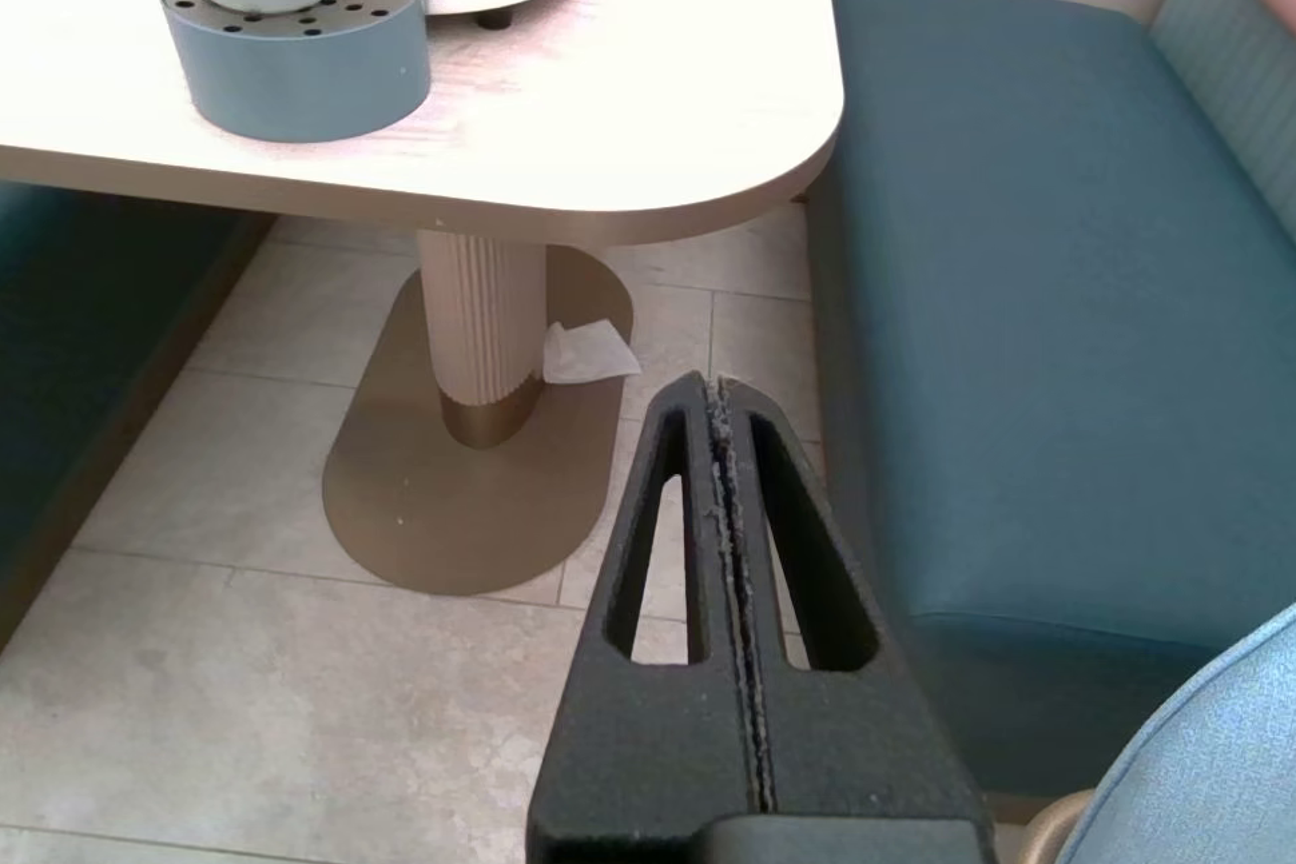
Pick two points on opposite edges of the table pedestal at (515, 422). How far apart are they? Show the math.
Actual size ≈ 38.1 cm
Endpoints: (354, 396), (614, 439)
Size in the image = √((614 - 354)² + (439 - 396)²) = 264 px
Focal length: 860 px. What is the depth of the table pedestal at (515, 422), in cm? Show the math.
Distance from the camera = focal length × actual size / size in the image = 860 × 38.1 / 264 = 124.1 cm
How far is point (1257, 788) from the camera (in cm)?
29.9
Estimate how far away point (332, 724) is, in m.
0.939
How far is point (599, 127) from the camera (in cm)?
43.0
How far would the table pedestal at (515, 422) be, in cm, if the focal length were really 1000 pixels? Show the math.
Distance from the camera = focal length × actual size / size in the image = 1000 × 38.1 / 264 = 144.3 cm
